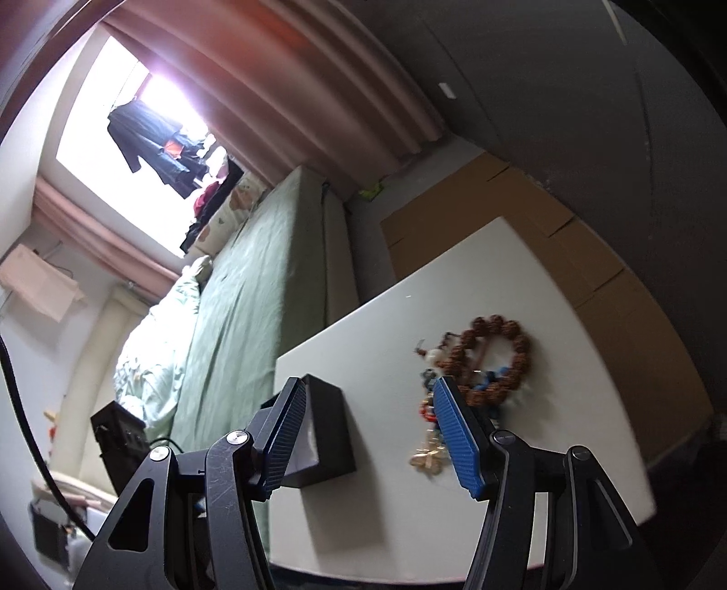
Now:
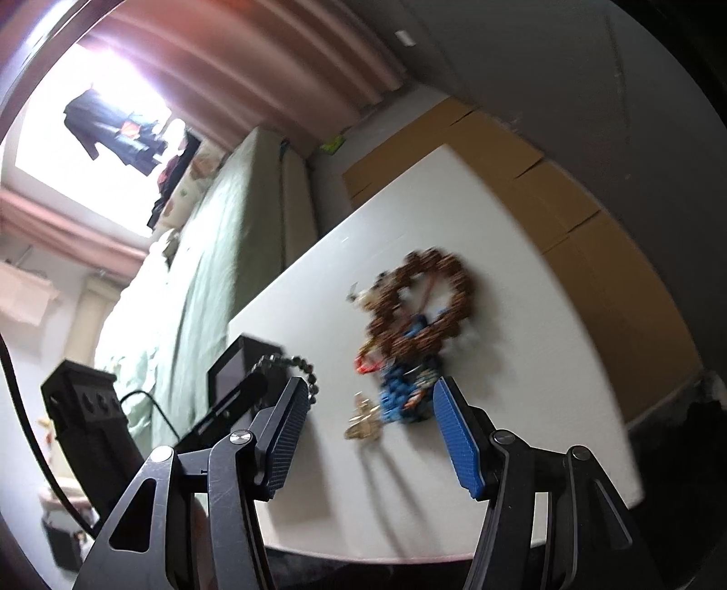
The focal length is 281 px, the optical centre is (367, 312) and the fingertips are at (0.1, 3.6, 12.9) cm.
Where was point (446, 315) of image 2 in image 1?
[511, 372]
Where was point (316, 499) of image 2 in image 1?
[369, 527]
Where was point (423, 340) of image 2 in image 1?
[493, 393]
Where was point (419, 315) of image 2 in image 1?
[486, 372]
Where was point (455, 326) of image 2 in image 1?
[517, 381]
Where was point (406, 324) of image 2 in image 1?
[469, 378]
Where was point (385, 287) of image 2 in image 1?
[455, 347]
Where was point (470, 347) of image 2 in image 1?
[526, 398]
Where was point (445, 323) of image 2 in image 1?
[511, 379]
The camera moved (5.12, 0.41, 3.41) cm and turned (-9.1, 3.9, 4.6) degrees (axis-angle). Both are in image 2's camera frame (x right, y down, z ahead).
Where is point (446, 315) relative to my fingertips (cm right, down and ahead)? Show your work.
Same point in image 1: (511, 372)
Lens distortion: too large to triangulate
Depth ≈ 18.5 cm
Right of the camera = (x - centre x) × depth / focal length = (446 - 367) × 18.5 / 281 = 5.2 cm
Down from the camera = (y - centre y) × depth / focal length = (315 - 312) × 18.5 / 281 = 0.2 cm
From the fingertips = (right, down, depth) - fingertips = (5.2, 0.2, 18.5) - (0.1, 3.6, 12.9) = (5.1, -3.4, 5.6) cm
Would the fingertips close on that exact spot? no
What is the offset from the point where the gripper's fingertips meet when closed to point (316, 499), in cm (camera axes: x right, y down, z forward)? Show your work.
Same point in image 1: (369, 527)
Lens distortion: too large to triangulate
Depth ≈ 22.0 cm
Right of the camera ≈ -4.8 cm
Down from the camera ≈ 17.7 cm
From the fingertips = (right, down, depth) - fingertips = (-4.8, 17.7, 22.0) - (0.1, 3.6, 12.9) = (-4.9, 14.1, 9.1) cm
Would the fingertips close on that exact spot? no
